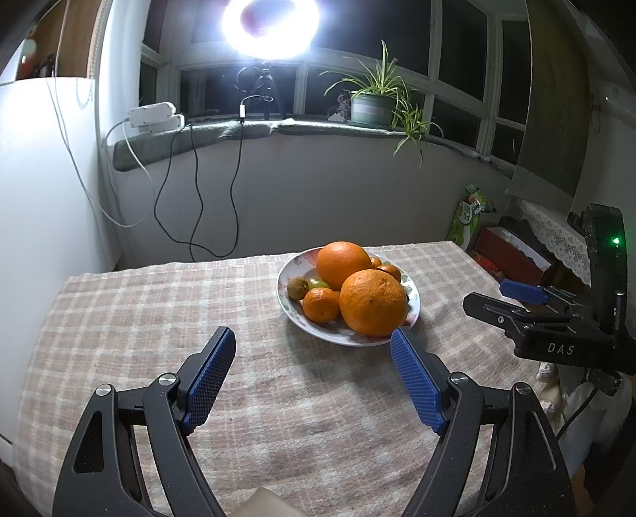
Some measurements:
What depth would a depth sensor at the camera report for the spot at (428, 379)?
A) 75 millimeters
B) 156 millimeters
A
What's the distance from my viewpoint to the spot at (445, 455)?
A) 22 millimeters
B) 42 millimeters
B
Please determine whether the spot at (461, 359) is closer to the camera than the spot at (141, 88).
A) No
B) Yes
B
